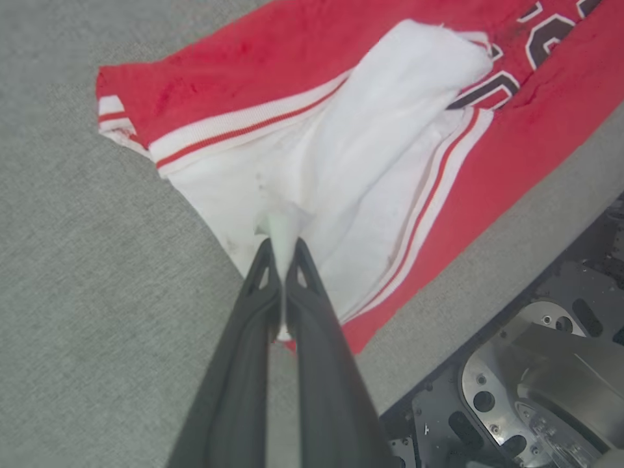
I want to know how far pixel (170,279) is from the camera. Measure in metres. 0.173
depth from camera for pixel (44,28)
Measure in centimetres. 16.9
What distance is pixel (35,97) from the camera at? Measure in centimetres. 16.6
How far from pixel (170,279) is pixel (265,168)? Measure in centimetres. 8.0
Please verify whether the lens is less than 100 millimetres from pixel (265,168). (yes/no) no
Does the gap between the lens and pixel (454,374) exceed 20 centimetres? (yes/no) yes
